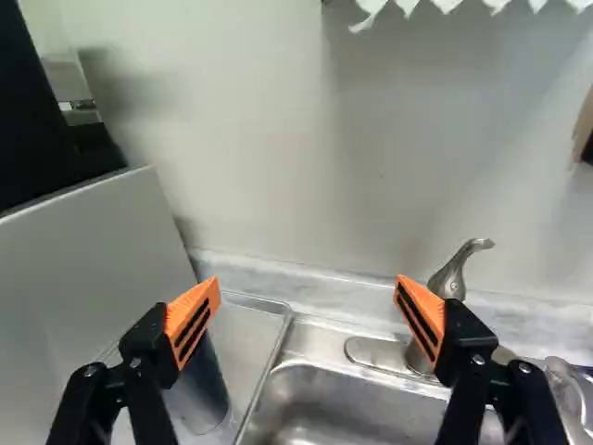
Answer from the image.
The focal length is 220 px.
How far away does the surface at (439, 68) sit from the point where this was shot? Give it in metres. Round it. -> 0.27 metres
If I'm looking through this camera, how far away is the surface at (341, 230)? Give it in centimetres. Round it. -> 42 centimetres
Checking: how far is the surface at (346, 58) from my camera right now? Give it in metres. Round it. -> 0.29 metres
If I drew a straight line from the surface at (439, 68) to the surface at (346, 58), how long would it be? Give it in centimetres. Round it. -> 12 centimetres
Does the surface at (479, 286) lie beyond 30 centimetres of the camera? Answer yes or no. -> yes
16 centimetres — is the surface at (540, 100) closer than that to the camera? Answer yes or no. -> no
